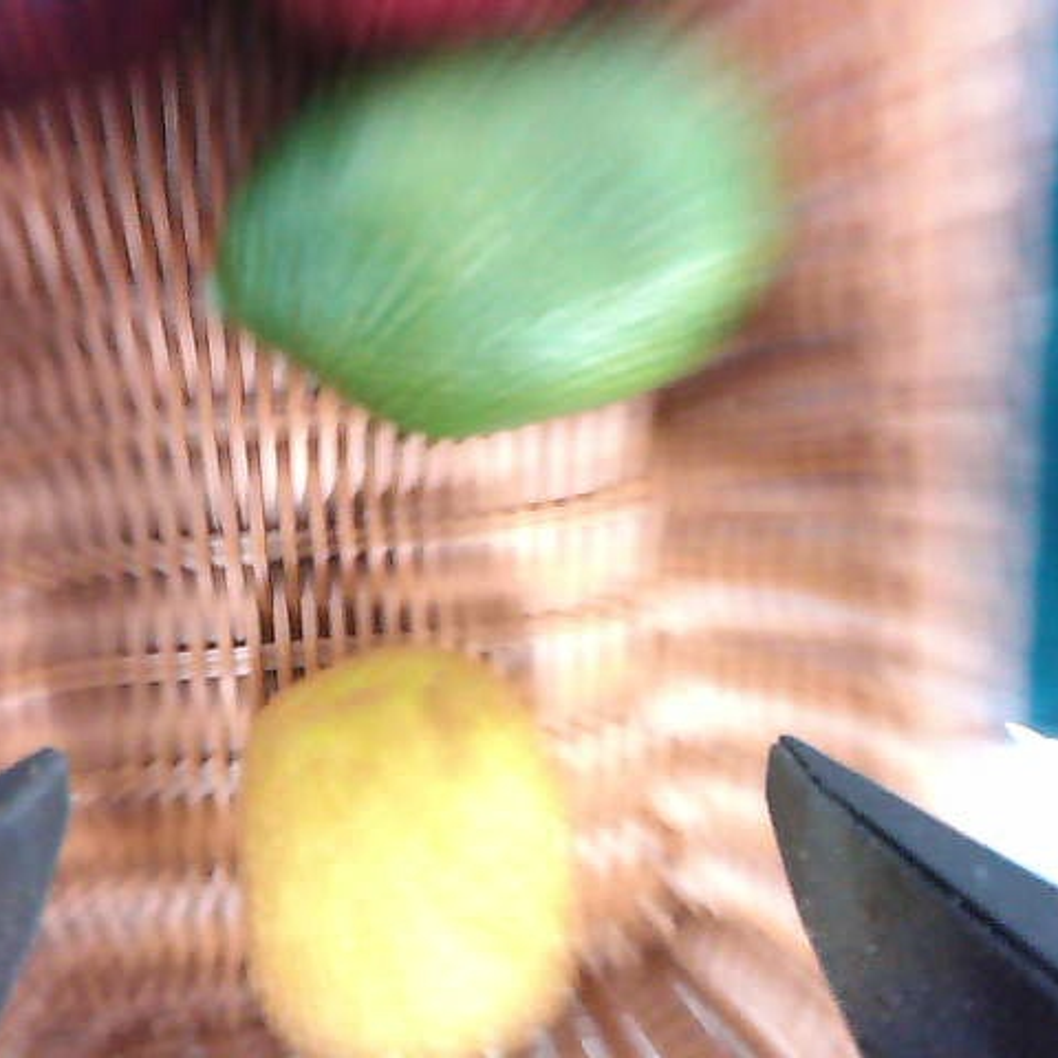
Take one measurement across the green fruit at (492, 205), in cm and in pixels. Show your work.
Real span ≈ 5.9 cm
Opposite edges: (458, 53), (542, 420)
Apparent span = √((542 − 458)² + (420 − 53)²) = 376 px
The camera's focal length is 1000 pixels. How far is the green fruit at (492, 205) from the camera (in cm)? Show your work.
Depth = focal length × real span ÷ apparent span = 1000 × 5.9 ÷ 376 = 15.7 cm
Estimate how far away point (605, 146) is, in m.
0.155
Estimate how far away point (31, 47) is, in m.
0.151
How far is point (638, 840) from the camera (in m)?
0.217
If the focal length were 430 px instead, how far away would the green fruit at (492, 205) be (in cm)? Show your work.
Depth = focal length × real span ÷ apparent span = 430 × 5.9 ÷ 376 = 6.7 cm
